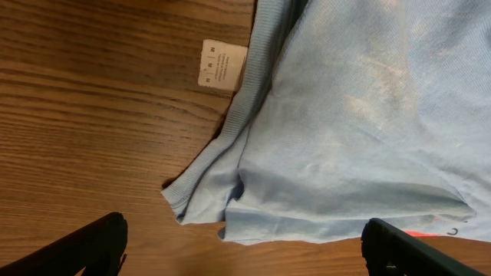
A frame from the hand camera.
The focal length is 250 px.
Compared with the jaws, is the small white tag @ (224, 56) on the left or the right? left
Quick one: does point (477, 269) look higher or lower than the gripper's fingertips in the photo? lower
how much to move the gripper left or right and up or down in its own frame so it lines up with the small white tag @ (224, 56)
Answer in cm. 1.1 cm left; 5.3 cm up
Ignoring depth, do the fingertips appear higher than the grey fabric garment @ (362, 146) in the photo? no
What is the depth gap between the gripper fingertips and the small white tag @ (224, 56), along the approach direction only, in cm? about 7.3 cm
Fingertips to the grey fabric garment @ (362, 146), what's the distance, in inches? about 5.0 in
